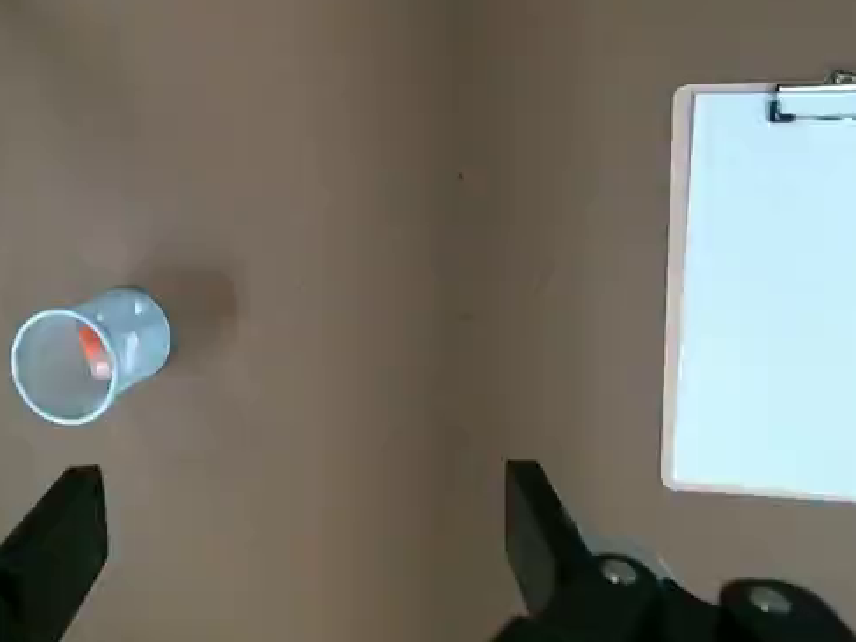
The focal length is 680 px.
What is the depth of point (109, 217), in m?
0.60
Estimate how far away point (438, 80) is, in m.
0.53
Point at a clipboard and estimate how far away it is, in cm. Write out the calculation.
Pixel: (795, 287)
Endpoints: (784, 85), (784, 498)
Size in pixels = 498 - 85 = 413 px
True size: about 31.0 cm
Depth = focal length * true size / size in pixels = 680 * 31.0 / 413 = 51.0 cm
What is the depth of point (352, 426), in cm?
57.3
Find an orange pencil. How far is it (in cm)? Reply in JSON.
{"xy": [94, 350], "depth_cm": 55.3}
